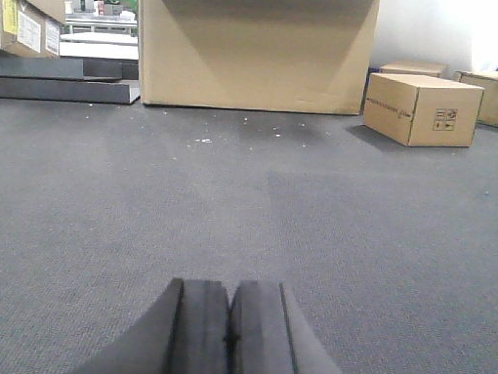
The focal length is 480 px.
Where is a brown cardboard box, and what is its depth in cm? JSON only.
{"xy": [417, 109], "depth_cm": 74.9}
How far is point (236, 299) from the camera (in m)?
0.11
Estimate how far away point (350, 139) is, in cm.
80.7
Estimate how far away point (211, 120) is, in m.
0.86
